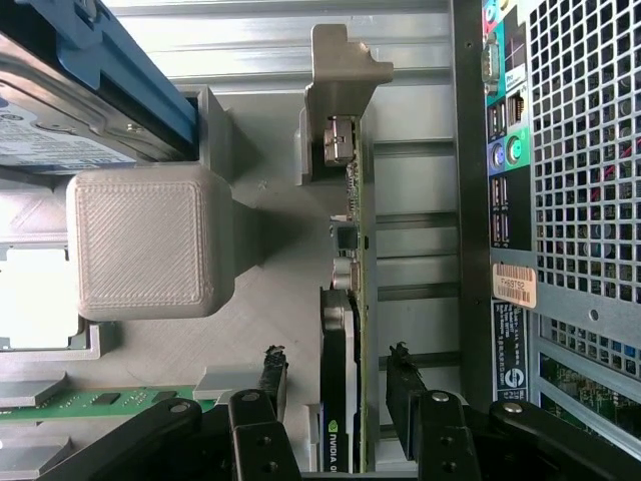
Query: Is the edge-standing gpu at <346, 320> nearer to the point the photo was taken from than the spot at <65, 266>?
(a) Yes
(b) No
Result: (a) Yes
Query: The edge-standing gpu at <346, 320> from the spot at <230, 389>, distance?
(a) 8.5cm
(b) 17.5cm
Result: (a) 8.5cm
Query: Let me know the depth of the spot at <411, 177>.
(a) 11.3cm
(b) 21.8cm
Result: (b) 21.8cm
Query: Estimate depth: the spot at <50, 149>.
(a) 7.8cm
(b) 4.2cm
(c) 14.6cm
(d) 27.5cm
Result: (c) 14.6cm
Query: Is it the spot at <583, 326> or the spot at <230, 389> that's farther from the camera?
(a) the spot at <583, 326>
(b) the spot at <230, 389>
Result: (b) the spot at <230, 389>
